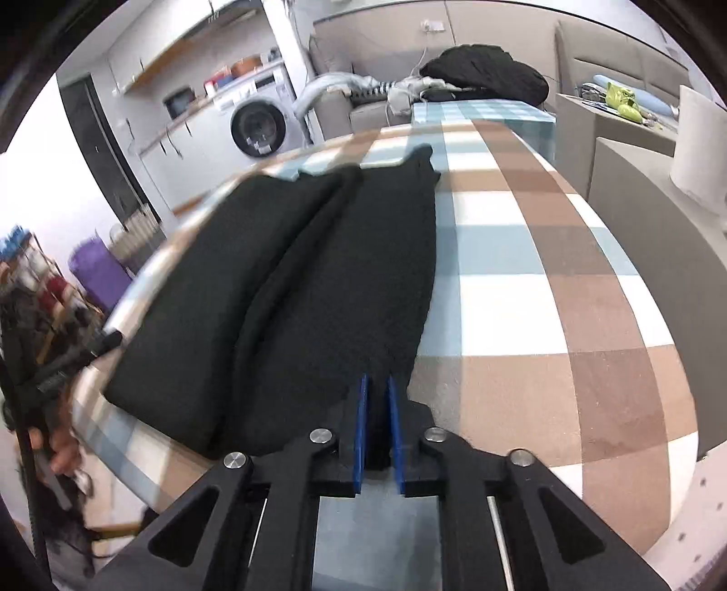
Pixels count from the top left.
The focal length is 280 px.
Quick one: pixel (339, 279) or pixel (308, 100), which is farther out from the camera? Reply in plain English.
For pixel (308, 100) versus pixel (339, 279), the deeper object is pixel (308, 100).

Any idea how far pixel (542, 176) is from pixel (339, 279)? Reply in plain English.
The distance from pixel (542, 176) to pixel (339, 279) is 253 millimetres.

Which has the lower depth value, pixel (453, 413) or pixel (243, 373)? Reply in plain English.
From the camera's viewpoint, the closer of pixel (453, 413) and pixel (243, 373) is pixel (453, 413).

I'd like to know which is nearer the camera: pixel (310, 503) or pixel (542, 176). Reply in plain English.
Of pixel (310, 503) and pixel (542, 176), the one in front from the camera's view is pixel (310, 503).

